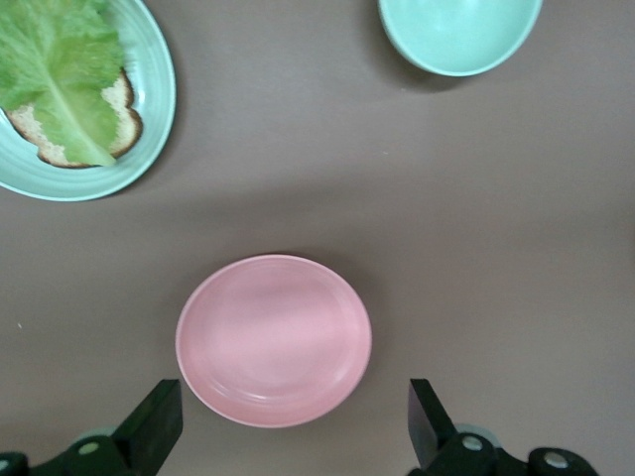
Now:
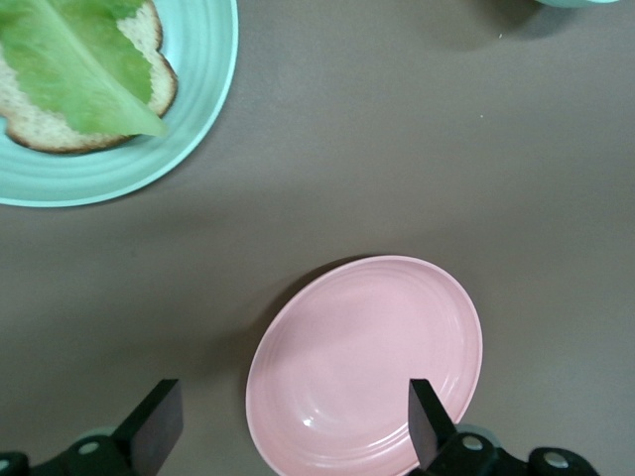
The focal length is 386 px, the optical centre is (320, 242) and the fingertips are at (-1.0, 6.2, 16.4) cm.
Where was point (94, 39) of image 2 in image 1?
[82, 104]
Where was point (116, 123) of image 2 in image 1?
[86, 157]
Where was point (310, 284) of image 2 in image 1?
[218, 270]
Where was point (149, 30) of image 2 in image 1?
[122, 94]
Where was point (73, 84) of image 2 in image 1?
[66, 133]
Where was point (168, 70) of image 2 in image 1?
[132, 119]
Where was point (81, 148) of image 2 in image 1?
[79, 165]
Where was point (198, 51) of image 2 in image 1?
[157, 104]
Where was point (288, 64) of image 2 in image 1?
[222, 112]
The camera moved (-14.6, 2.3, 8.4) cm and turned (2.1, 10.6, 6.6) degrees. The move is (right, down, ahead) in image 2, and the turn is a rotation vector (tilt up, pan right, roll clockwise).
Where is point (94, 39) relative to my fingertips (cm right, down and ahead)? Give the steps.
In image 1: (82, 104)
Lens distortion: small
Without the rotation = (82, 104) rotated by (-2.1, -10.6, -6.6) degrees = (-43, 137)
Disparity in x = -43 − 94 = -137 px
Pixels from centre = -43 − 320 = -363 px
Depth = (focal length × move right − pixels from centre × move ahead) / disparity = (386 × (-14.6) − (-363) × 8.4) / (-137) = (-5635.6 − (-3049.2)) / (-137) = -2586.4 / (-137) = 18.9 cm
Right of the camera ≈ -11.2 cm
Down from the camera ≈ -10.1 cm
From the fingertips = (right, down, depth) − fingertips = (-11.2, -10.1, 18.9) − (-1.0, 6.2, 16.4) = (-10.2, -16.3, 2.5) cm
Would the fingertips close on that exact spot? no
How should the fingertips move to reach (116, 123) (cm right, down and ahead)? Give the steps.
In image 1: (86, 157)
Lens distortion: small
Without the rotation = (86, 157) rotated by (-2.1, -10.6, -6.6) degrees = (-32, 196)
Disparity in x = -32 − 116 = -148 px
Pixels from centre = -32 − 320 = -352 px
Depth = (focal length × move right − pixels from centre × move ahead) / disparity = (386 × (-14.6) − (-352) × 8.4) / (-148) = (-5635.6 − (-2956.8)) / (-148) = -2678.8 / (-148) = 18.1 cm
Right of the camera = (x − centre x) × depth / focal length = (116 − 320) × 18.1 / 386 = -9.6 cm
Down from the camera = (y − centre y) × depth / focal length = (123 − 242) × 18.1 / 386 = -5.6 cm
From the fingertips = (right, down, depth) − fingertips = (-9.6, -5.6, 18.1) − (-1.0, 6.2, 16.4) = (-8.6, -11.8, 1.7) cm
Would the fingertips close on that exact spot? no
